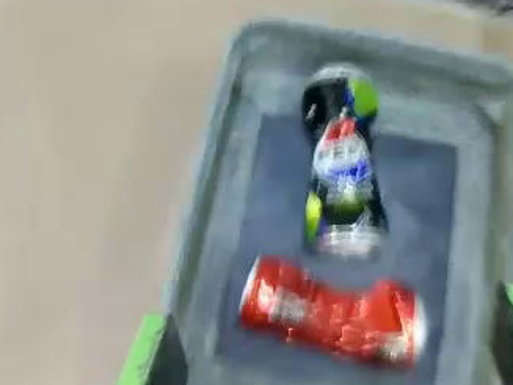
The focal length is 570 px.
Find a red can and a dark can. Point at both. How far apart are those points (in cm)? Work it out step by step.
Red can: pixel (377, 326), depth ≈ 34.7 cm
Dark can: pixel (345, 216), depth ≈ 37.9 cm
Difference across the image ≈ 7.0 cm
Depth difference = 37.9 - 34.7 = 3.2 cm
Straight-line distance = √(difference across the image² + depth difference²) = √(7.0² + 3.2²) = 7.7 cm
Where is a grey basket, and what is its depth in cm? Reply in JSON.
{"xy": [451, 153], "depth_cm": 43.6}
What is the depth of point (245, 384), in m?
0.372
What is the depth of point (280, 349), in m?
0.385
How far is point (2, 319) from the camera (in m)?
0.408
